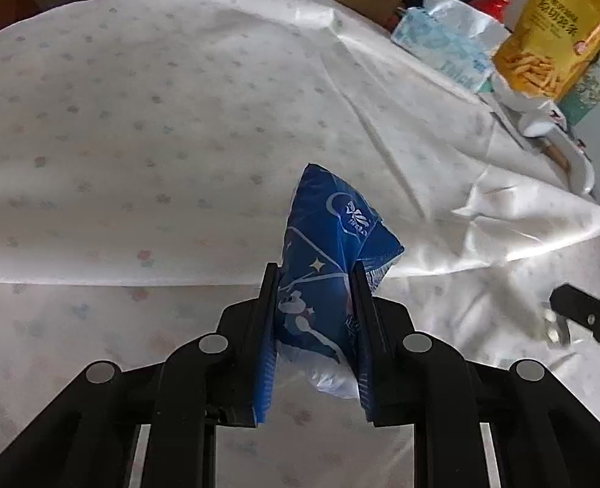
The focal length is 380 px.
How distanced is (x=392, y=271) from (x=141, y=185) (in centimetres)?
14.7

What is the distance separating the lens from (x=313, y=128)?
0.867 ft

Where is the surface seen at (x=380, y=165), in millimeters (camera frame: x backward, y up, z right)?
(-271, 58, 60)

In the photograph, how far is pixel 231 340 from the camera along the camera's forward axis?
8.6cm

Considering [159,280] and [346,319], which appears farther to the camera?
[159,280]

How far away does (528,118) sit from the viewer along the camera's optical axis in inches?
17.43

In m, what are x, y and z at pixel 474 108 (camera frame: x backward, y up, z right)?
(-0.420, 0.166, 0.225)

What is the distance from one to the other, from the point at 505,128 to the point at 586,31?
0.361 meters

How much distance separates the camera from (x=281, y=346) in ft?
0.321

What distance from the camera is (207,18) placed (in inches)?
11.61

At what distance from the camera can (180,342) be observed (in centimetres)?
15.2

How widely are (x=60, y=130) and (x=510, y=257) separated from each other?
32.9 cm

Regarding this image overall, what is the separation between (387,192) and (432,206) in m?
0.040

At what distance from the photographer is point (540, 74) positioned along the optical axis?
570 millimetres

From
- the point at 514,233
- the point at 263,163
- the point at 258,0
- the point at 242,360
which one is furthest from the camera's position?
the point at 258,0

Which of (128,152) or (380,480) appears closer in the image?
(380,480)

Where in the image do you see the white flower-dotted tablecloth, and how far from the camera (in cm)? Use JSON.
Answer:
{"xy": [99, 82], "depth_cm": 20.5}

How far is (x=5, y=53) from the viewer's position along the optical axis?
17.3 centimetres
